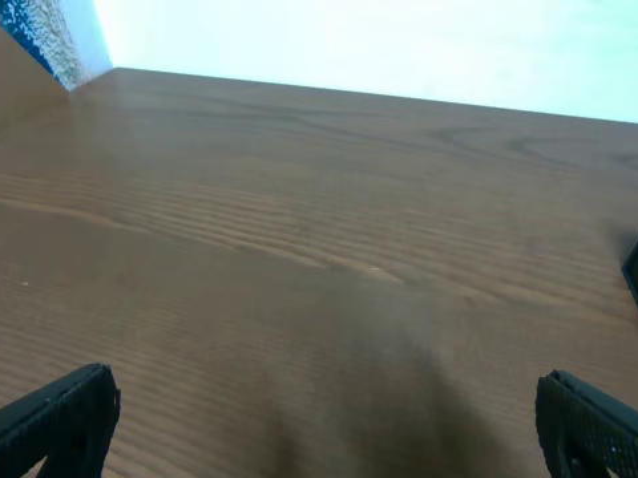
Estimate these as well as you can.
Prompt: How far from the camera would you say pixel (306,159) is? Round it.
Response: It's about 47cm away.

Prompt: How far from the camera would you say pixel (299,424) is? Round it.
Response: It's about 25cm away.

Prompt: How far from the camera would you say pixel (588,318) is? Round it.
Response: It's about 30cm away.

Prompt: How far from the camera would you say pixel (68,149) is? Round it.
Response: It's about 50cm away.

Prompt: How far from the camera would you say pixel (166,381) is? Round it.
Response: It's about 27cm away.

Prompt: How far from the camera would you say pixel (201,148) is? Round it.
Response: It's about 50cm away.

